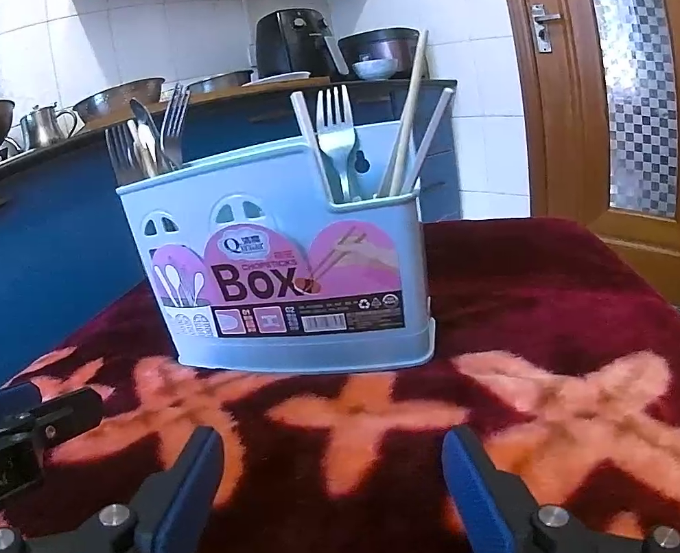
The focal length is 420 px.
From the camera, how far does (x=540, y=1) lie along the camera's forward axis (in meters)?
1.097

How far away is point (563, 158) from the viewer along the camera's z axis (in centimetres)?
130.0

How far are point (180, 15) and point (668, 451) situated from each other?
1557 millimetres

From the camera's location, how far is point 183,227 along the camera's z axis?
24.4 cm

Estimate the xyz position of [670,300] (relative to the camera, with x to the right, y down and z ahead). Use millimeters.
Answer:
(1187, 45, 1171)

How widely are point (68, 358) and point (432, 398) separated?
320mm

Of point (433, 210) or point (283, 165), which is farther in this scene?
point (433, 210)

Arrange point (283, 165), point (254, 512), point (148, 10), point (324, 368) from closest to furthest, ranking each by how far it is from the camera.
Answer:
point (254, 512) < point (283, 165) < point (324, 368) < point (148, 10)

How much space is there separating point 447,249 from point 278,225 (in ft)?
0.806

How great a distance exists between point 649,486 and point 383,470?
118mm

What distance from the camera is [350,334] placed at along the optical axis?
0.829ft

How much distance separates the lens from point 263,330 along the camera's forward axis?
0.262 metres

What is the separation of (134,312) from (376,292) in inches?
11.92

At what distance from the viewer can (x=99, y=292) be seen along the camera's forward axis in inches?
25.88

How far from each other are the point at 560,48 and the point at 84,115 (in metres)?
1.412

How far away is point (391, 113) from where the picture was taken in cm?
122.4

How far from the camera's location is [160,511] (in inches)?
2.78

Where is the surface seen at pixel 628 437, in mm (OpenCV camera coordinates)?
(135, 69, 151)

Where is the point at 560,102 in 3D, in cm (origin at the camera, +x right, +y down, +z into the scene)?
(75.0, -61.6, 122.3)

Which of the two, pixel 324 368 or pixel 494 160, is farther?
pixel 494 160

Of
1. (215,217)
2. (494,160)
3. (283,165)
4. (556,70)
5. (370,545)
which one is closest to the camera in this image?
(370,545)

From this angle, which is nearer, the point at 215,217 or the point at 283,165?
the point at 283,165

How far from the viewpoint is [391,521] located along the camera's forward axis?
14.2cm
